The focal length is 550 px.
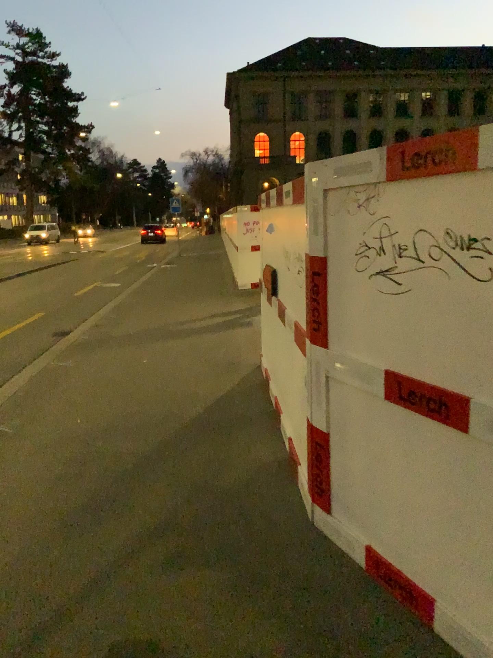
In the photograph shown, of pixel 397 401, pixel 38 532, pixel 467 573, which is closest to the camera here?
pixel 467 573

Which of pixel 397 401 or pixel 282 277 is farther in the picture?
pixel 282 277

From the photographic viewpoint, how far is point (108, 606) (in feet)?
8.78

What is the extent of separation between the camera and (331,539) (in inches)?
124

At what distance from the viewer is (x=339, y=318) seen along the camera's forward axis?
2.88 metres

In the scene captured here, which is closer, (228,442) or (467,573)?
(467,573)

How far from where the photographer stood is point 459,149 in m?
2.01

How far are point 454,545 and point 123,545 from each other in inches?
73.2

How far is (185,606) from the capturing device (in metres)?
2.64

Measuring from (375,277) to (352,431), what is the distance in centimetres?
86

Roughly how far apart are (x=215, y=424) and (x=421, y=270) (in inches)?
122

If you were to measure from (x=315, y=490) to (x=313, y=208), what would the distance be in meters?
1.63

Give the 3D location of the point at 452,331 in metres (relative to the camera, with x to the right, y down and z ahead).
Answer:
(0.82, 0.04, 2.17)

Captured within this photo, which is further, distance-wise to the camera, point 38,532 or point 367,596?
point 38,532

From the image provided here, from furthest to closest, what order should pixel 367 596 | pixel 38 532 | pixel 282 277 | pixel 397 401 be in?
1. pixel 282 277
2. pixel 38 532
3. pixel 367 596
4. pixel 397 401

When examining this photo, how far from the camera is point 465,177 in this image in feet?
6.57

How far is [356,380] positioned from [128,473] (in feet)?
6.83

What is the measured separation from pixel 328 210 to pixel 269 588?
1959 mm

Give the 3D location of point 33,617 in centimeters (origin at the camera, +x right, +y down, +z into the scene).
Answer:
(-101, 141, 261)

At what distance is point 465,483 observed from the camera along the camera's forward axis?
2.19 metres

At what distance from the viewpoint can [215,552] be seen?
307 centimetres

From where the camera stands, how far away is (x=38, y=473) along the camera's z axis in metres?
4.12

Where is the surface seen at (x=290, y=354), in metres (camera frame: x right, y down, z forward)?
(0.33, 0.25, 4.07)
